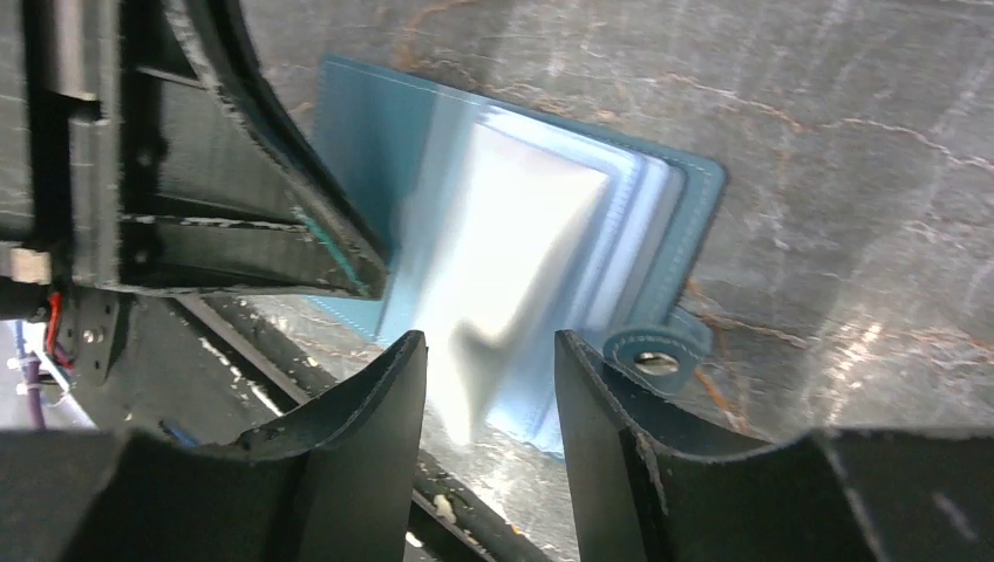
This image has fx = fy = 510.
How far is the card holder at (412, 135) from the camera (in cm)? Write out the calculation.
Physical size ~ 12.0 cm
Edges: (453, 435), (541, 114)
Size in the image = sqrt((541 - 453)**2 + (435 - 114)**2) = 333 px
Distance = focal length * physical size / size in the image = 510 * 12.0 / 333 = 18.4 cm
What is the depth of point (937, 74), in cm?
11.7
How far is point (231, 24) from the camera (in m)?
0.150
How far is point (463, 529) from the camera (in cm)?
20.2
